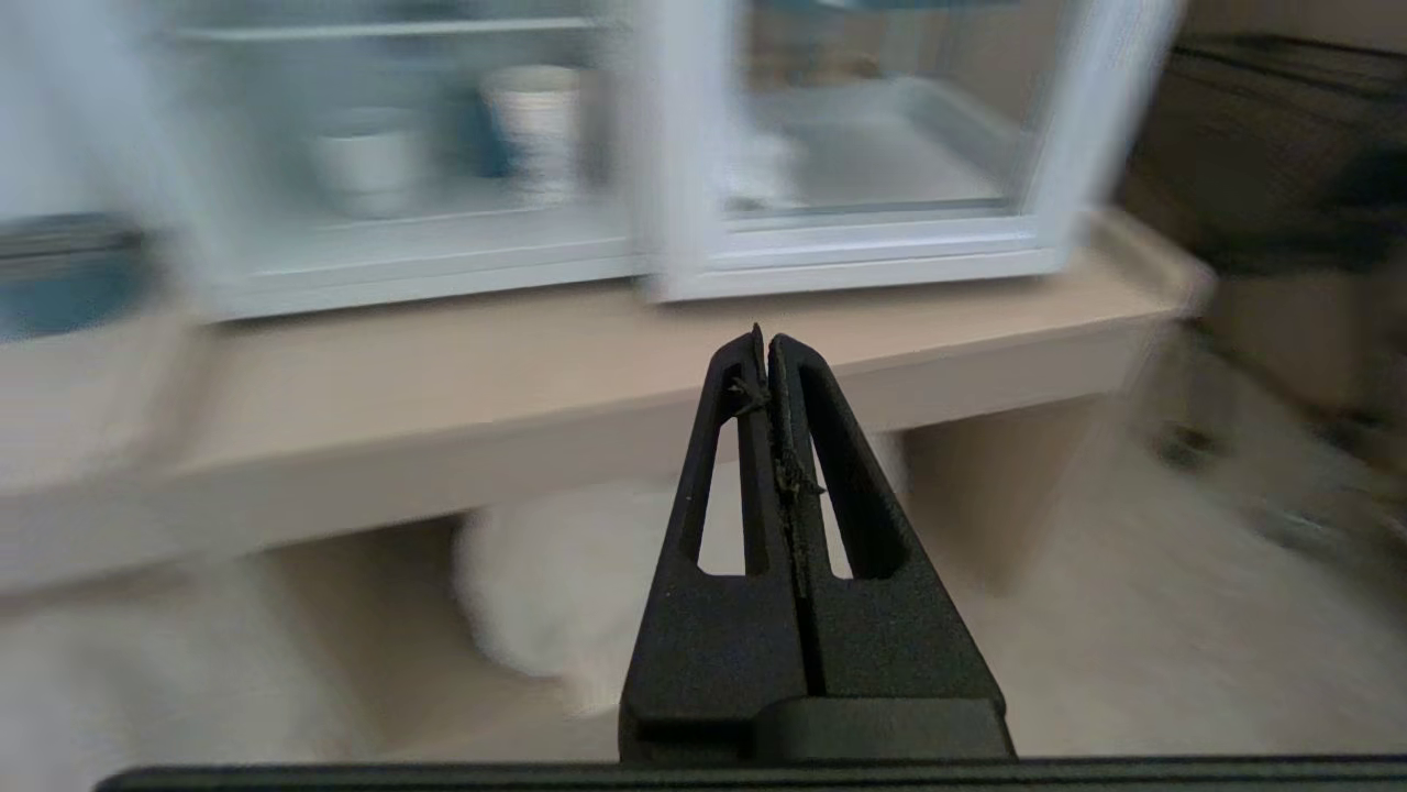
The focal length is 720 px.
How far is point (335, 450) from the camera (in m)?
0.486
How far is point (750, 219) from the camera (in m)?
0.571
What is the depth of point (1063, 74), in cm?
53.1
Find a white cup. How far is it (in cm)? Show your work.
Position in the image: (368, 146)
Opposite edges: (372, 107), (372, 217)
Size in pixels = 217 - 107 = 110 px
Physical size ≈ 9.2 cm
Depth = focal length · physical size / size in pixels = 720 · 9.2 / 110 = 60.2 cm
